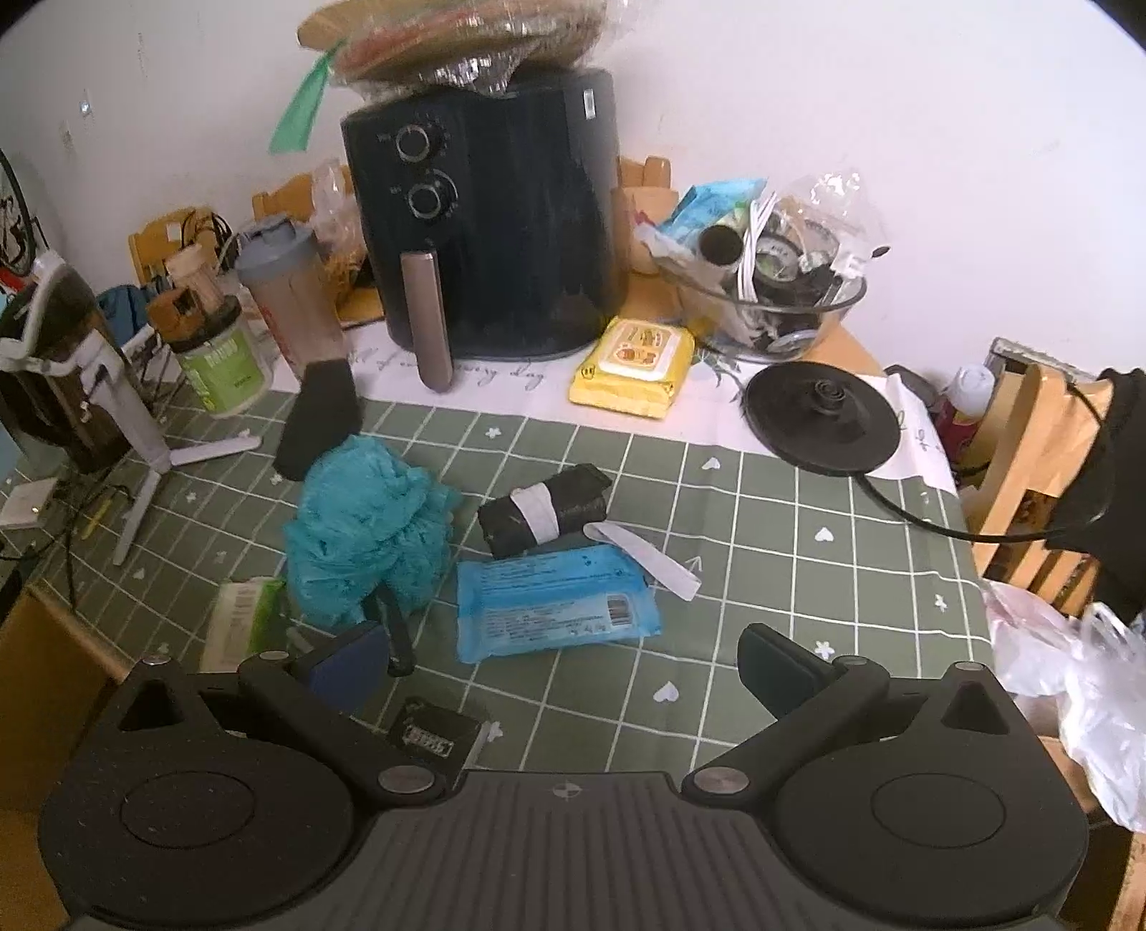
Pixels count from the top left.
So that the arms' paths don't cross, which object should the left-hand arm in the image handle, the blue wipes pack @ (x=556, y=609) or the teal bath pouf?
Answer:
The teal bath pouf.
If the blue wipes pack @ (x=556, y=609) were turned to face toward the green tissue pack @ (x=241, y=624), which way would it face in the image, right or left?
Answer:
Left.
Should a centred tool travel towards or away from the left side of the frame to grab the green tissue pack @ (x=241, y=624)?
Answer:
Towards.
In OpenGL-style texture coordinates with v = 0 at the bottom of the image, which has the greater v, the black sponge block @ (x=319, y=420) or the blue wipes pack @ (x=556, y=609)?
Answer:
The black sponge block.
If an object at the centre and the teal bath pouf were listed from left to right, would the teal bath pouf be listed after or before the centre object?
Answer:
Before.
